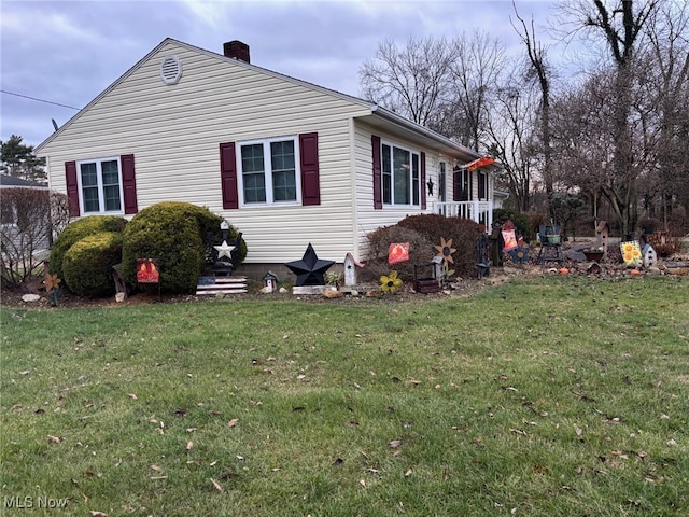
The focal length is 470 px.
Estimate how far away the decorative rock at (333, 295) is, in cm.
773.8
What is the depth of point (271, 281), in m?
8.641
